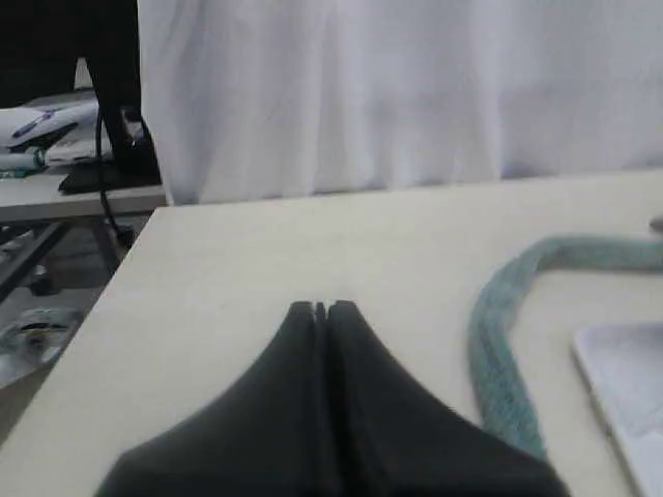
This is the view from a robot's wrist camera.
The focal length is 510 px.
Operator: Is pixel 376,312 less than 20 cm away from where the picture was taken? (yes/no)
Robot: No.
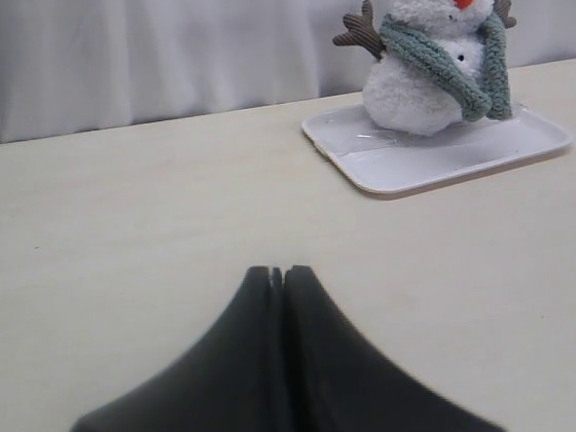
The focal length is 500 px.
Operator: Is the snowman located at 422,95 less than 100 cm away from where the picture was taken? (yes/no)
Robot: Yes.
